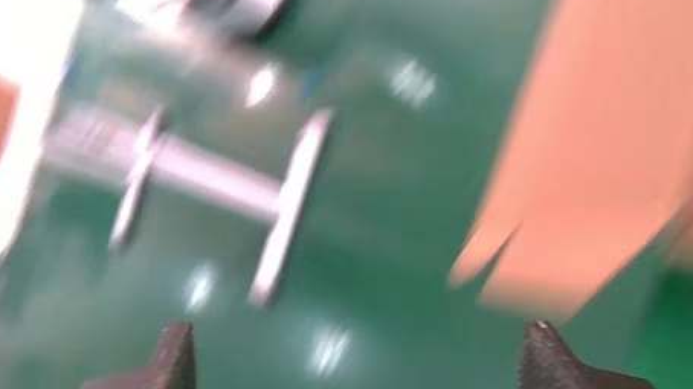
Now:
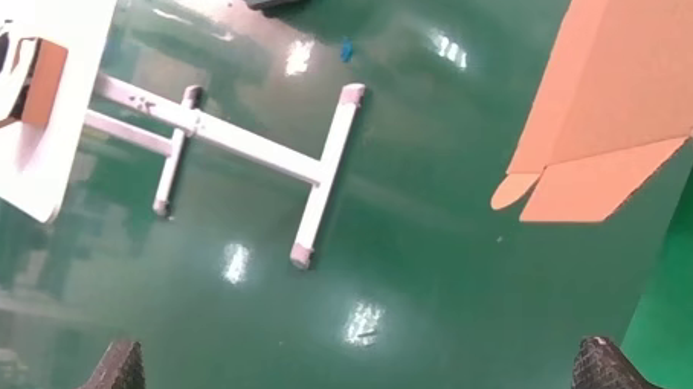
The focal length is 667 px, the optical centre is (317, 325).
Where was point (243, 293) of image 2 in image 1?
[207, 325]
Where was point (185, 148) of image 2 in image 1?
[146, 179]
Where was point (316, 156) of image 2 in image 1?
[278, 189]
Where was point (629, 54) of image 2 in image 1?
[605, 110]
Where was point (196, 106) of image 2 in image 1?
[156, 136]
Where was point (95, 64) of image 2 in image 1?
[51, 98]
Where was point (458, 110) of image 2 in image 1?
[421, 145]
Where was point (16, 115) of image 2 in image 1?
out of view
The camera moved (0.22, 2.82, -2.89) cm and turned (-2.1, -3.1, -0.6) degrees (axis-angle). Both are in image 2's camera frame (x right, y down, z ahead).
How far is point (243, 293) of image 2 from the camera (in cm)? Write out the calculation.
In image 1: (207, 325)
Lens distortion: small
With the camera's turn undone = (207, 325) rotated by (2.1, 3.1, 0.6) degrees = (244, 300)
Disparity in y = 300 − 293 = 7 px, too small to triangulate
Estimated depth ≈ 215.9 cm
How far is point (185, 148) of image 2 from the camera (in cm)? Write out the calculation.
In image 1: (146, 179)
Lens distortion: small
With the camera's turn undone = (146, 179) rotated by (2.1, 3.1, 0.6) degrees = (184, 154)
Disparity in y = 154 − 148 = 6 px, too small to triangulate
Estimated depth ≈ 267.6 cm
